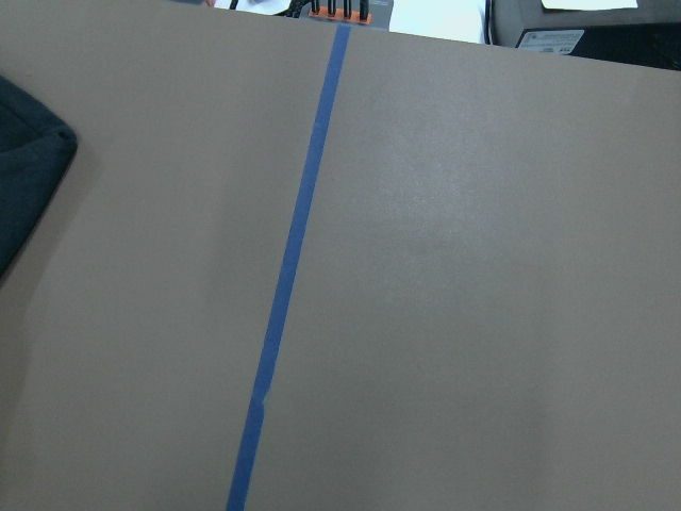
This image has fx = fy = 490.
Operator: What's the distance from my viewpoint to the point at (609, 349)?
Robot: around 0.298 m
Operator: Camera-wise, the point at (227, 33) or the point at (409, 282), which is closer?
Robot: the point at (409, 282)
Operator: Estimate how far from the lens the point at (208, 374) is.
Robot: around 0.295 m
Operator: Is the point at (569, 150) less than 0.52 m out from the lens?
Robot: yes
